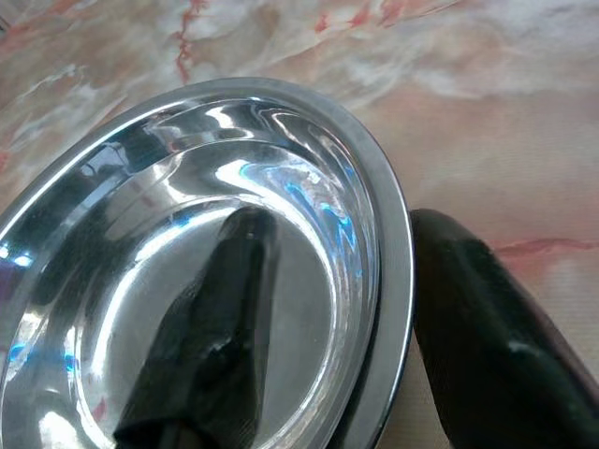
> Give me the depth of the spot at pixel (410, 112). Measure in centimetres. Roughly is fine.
Looks like 16 centimetres.
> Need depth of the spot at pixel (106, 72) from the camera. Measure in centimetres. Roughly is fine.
Around 31 centimetres.
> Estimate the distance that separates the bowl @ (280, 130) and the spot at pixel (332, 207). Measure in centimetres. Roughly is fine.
4 centimetres or so.
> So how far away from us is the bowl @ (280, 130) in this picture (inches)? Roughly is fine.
Close to 5 inches.
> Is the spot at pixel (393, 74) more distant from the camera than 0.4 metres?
nope
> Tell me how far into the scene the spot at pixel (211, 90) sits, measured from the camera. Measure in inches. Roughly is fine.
About 6 inches.
